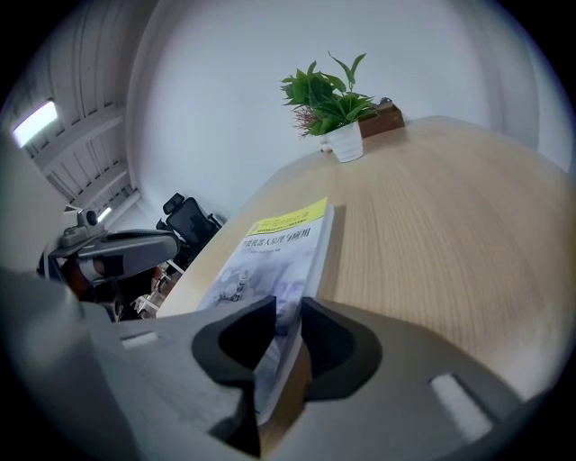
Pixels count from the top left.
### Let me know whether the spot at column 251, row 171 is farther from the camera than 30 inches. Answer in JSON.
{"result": true}

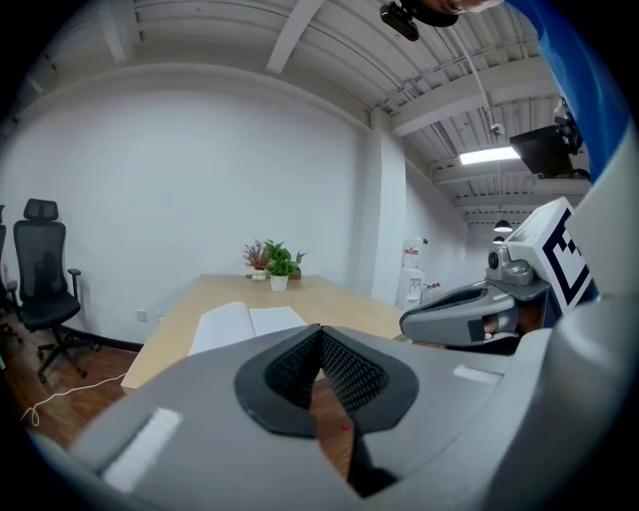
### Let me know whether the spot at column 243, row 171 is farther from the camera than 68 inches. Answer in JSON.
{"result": false}

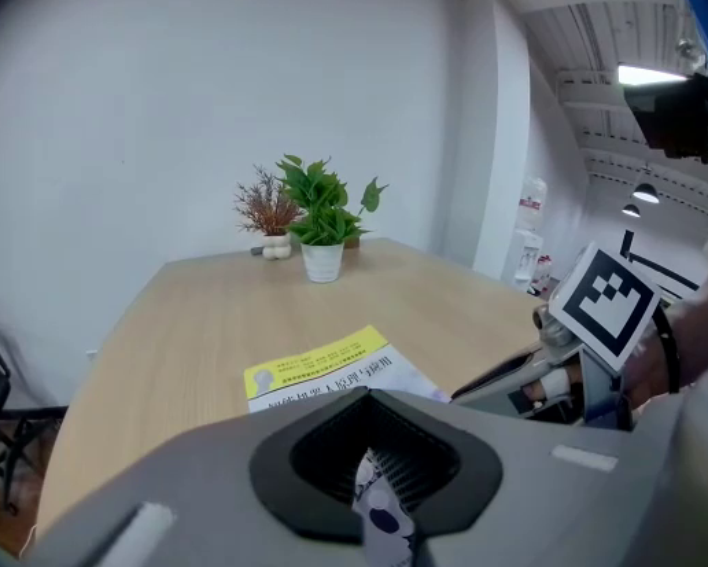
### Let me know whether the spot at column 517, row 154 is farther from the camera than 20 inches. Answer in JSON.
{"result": true}

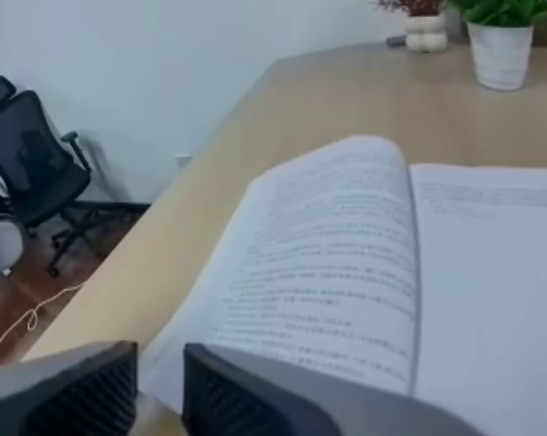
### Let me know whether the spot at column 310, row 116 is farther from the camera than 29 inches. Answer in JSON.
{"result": false}

